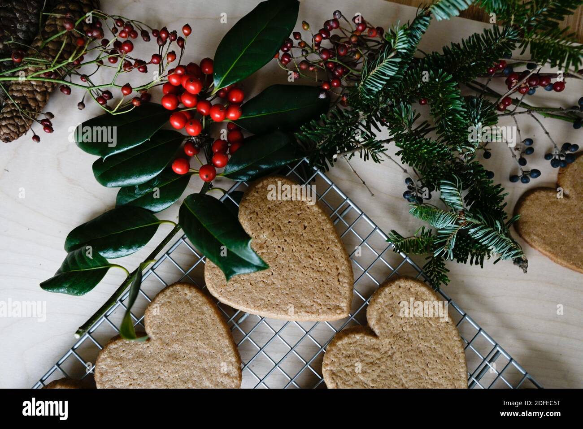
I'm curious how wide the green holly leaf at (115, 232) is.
2.8 cm

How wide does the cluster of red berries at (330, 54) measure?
5.9 cm

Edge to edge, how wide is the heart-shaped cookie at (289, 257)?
8.6 cm

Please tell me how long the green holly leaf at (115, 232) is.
5.8 cm

